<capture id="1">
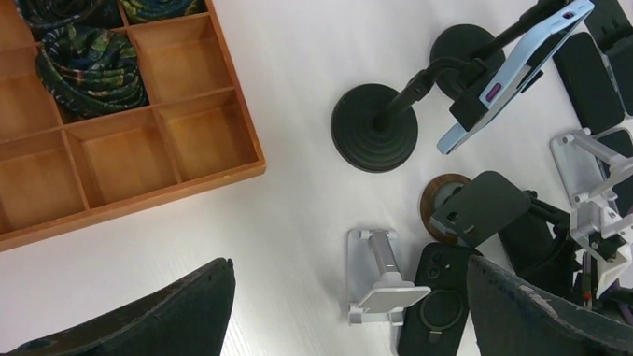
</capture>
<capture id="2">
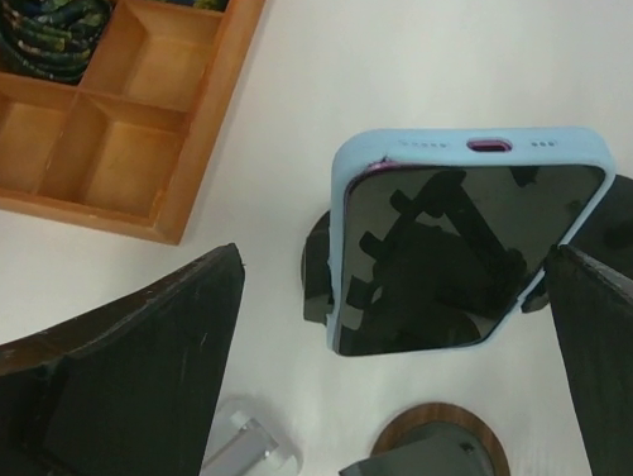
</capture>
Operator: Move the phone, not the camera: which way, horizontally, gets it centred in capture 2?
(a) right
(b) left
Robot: (b)
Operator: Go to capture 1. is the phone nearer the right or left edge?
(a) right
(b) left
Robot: (a)
